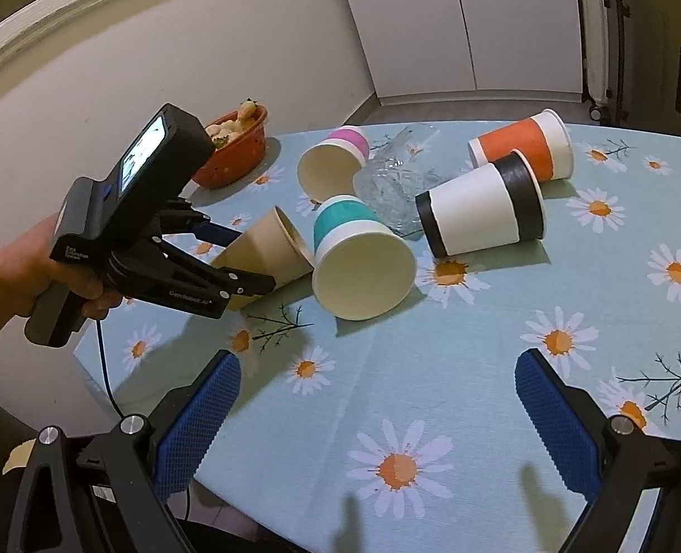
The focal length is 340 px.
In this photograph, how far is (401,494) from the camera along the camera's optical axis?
0.558 ft

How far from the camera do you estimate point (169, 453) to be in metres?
0.07

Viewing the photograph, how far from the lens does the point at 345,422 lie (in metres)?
0.21

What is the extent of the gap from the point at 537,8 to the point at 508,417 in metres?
1.51

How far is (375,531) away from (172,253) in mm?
219

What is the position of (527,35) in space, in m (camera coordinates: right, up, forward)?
(0.747, 0.998, 0.995)

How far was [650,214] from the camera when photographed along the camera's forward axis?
0.22 metres

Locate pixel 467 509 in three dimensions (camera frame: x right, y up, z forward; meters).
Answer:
(0.067, -0.133, 0.150)

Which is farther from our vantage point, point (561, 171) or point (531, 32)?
point (531, 32)

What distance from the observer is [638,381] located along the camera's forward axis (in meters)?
0.15

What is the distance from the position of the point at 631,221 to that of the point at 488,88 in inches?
54.86

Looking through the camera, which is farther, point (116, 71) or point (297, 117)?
point (297, 117)

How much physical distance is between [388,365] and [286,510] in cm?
12.4

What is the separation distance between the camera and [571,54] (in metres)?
0.96

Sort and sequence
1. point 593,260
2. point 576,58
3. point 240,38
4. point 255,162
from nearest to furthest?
point 593,260 → point 255,162 → point 240,38 → point 576,58

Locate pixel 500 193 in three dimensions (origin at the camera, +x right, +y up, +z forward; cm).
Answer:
(11.2, 5.8, 21.8)

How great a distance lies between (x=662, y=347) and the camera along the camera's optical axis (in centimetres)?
15.1

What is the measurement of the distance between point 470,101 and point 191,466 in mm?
1683

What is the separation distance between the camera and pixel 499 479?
0.509 ft

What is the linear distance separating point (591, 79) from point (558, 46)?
19.9 cm

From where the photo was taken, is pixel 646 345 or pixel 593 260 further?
pixel 593 260

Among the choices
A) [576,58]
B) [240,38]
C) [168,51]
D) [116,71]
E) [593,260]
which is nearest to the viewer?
[593,260]

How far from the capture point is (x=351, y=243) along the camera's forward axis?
0.22 m
